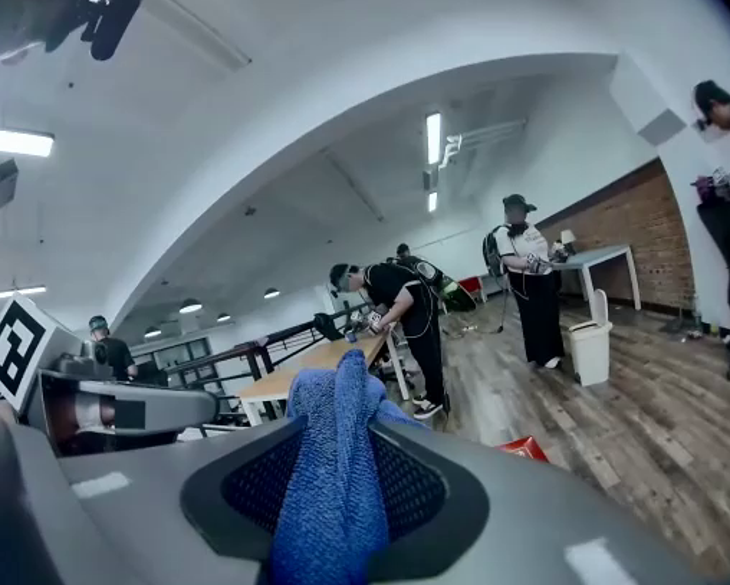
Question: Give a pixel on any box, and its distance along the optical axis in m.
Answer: (526, 449), 0.41 metres

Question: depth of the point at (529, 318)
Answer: The point at (529, 318) lies at roughly 1.62 metres from the camera.

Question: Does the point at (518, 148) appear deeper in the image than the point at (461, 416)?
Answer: yes

